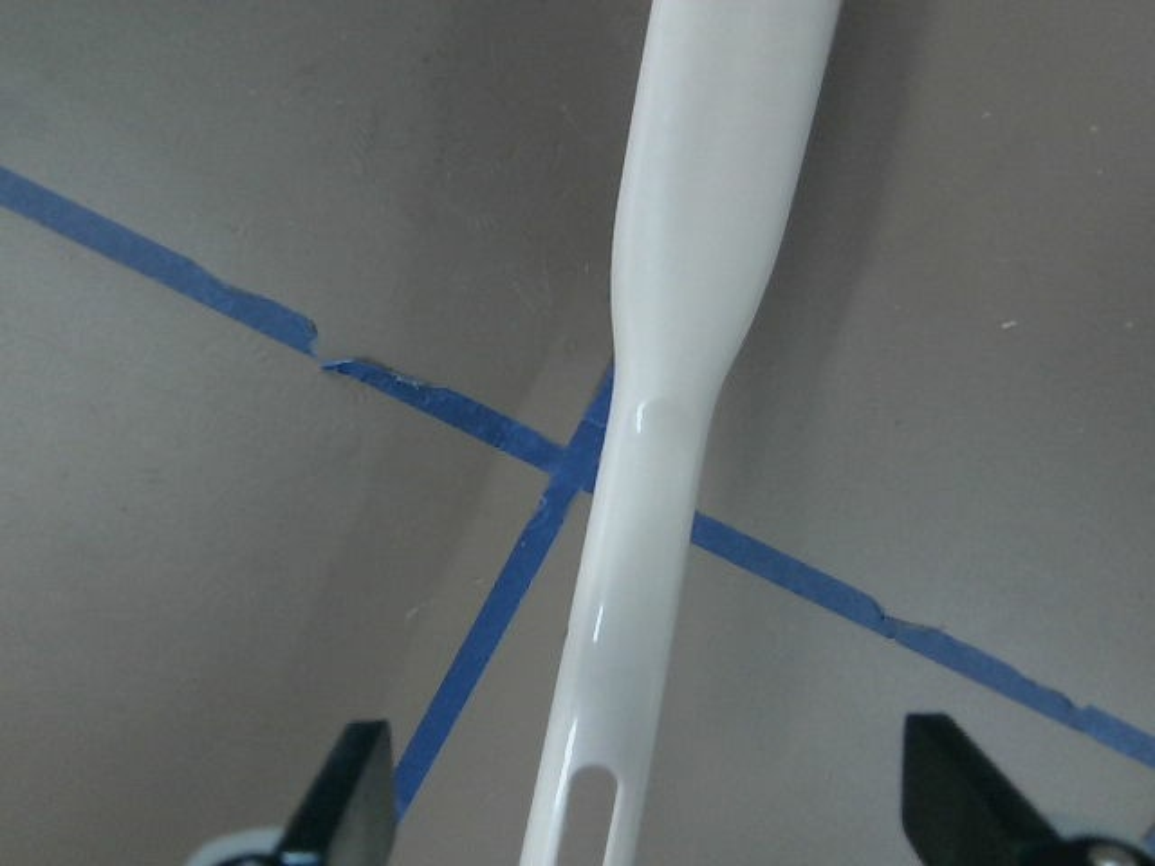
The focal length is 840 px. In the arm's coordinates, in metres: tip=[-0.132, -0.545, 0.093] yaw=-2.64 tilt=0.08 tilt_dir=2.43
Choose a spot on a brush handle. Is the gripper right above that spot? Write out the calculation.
Brush handle: at (731, 67)
Going straight down, the gripper lands at: (632, 674)
Offset right in the picture: about 0.024 m
Offset up in the picture: about 0.128 m
Picture right, in the arm's axes = (cos(yaw), sin(yaw)) = (cos(-2.64), sin(-2.64)) = (-0.877, -0.481)
Picture up, in the arm's axes = (-sin(yaw), cos(yaw)) = (0.481, -0.877)
Move = offset right * picture right + offset up * picture up = 0.024 * (-0.877, -0.481) + 0.128 * (0.481, -0.877) = (0.041, -0.124) m
New position = tip + move = (-0.132, -0.545) + (0.041, -0.124) = (-0.091, -0.669) m
Length of the move = sqrt(0.041^2 + (-0.124)^2) = 0.131 m
Lined up (within 0.02 m)? 0.131 >= 0.02, so no
